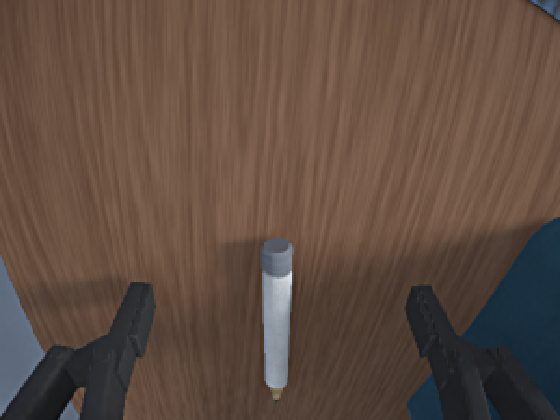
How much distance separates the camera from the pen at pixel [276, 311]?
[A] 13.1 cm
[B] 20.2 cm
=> [A] 13.1 cm
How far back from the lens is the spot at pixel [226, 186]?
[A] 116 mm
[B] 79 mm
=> [A] 116 mm
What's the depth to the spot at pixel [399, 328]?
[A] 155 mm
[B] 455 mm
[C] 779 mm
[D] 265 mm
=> [A] 155 mm
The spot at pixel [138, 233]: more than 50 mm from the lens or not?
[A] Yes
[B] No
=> [A] Yes
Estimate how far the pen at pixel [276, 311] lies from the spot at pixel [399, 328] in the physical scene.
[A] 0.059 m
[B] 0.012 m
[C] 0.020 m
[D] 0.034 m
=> [A] 0.059 m
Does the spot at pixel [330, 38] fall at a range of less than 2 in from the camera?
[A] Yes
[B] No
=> [B] No
